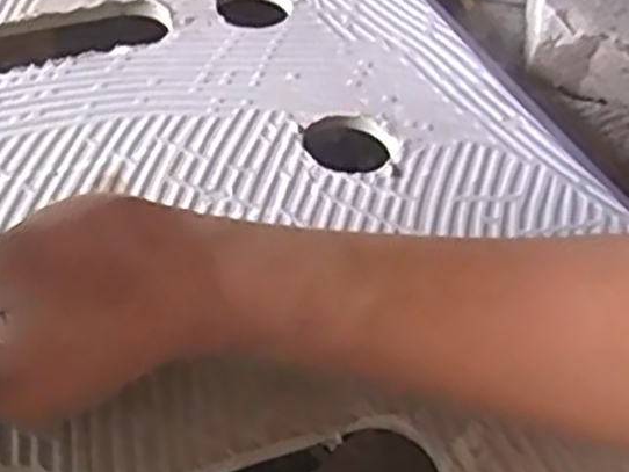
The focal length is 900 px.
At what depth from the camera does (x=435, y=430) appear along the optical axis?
340 mm

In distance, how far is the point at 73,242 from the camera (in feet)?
0.919

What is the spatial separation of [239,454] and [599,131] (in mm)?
323

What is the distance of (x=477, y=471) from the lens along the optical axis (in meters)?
0.328

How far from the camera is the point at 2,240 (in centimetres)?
28.0

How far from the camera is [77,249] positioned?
280mm

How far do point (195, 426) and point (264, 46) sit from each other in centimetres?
25.1

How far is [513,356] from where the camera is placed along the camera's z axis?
272 mm

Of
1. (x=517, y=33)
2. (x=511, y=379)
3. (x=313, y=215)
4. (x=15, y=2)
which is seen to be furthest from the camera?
(x=517, y=33)

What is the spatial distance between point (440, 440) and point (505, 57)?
1.123 feet

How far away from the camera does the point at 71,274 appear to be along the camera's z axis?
0.909ft

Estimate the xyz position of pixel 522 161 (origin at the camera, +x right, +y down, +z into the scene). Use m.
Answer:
(0.102, -0.036, 0.457)

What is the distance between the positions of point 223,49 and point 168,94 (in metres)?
0.051

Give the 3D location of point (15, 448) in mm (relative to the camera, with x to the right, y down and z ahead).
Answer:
(-108, 77, 314)

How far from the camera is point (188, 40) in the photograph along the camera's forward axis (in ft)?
1.669

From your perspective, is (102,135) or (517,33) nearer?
(102,135)

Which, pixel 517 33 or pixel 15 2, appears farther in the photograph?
pixel 517 33

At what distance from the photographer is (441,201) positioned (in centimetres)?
43.2

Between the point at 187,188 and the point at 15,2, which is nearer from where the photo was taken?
the point at 187,188

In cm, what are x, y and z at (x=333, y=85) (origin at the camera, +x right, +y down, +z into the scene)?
(1.0, -7.9, 48.7)

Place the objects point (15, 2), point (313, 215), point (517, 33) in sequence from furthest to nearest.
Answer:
point (517, 33)
point (15, 2)
point (313, 215)

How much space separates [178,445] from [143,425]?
1.6cm
